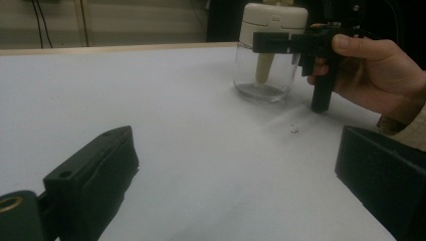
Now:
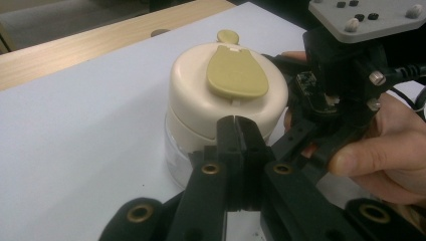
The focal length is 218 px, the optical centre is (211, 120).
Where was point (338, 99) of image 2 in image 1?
[339, 24]
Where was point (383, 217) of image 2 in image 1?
on the gripper
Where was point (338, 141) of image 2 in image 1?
[337, 33]
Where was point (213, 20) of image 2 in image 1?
hidden
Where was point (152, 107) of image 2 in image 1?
[219, 70]
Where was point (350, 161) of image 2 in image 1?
[344, 42]
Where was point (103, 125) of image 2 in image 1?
[189, 70]
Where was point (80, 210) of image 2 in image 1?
[178, 93]
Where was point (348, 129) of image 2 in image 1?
[343, 31]
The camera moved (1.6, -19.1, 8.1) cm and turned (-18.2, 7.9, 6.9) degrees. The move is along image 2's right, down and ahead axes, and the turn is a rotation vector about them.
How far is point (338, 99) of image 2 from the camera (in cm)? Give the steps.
Same point in image 1: (339, 24)
Lens distortion: small
Without the rotation = (339, 24) rotated by (18.2, -7.9, -6.9) degrees = (307, -81)
Parallax in y = -81 - 99 = -180 px
Pixels from centre = -81 - 120 = -201 px
Depth = (focal length · move down - pixels from centre · move ahead) / parallax = (218 · (-19.1) - (-201) · 8.1) / (-180) = (-4163.8 - (-1628.1)) / (-180) = -2535.7 / (-180) = 14.1 cm
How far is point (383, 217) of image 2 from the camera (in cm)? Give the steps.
Same point in image 1: it moves with the camera, so can't triangulate
Depth ≈ 5.5 cm
